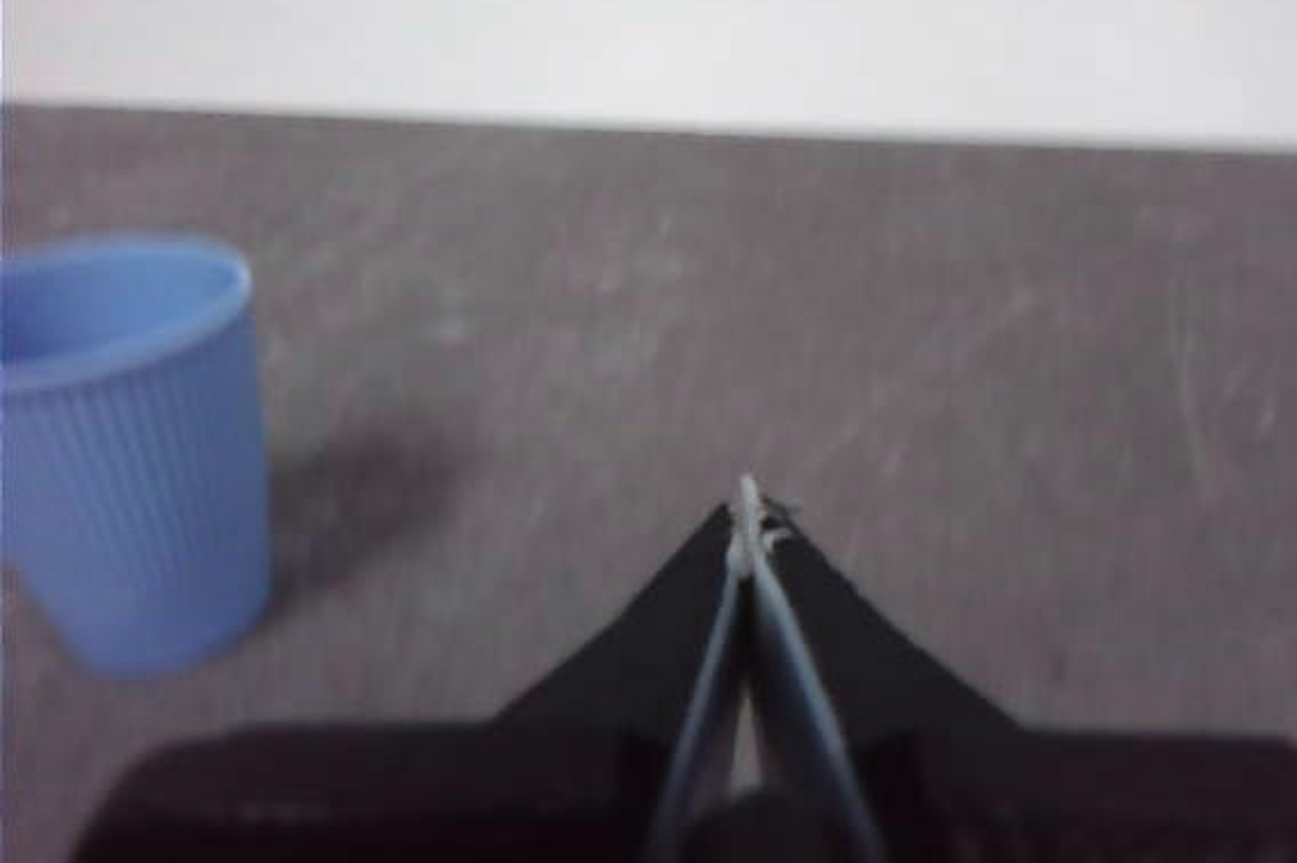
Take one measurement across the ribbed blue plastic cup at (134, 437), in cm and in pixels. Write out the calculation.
Physical span ≈ 12.6 cm
Edges: (134, 236), (134, 674)
Apparent span = 674 − 236 = 438 px
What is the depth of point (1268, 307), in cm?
50.3
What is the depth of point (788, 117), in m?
0.738
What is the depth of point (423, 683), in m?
0.293
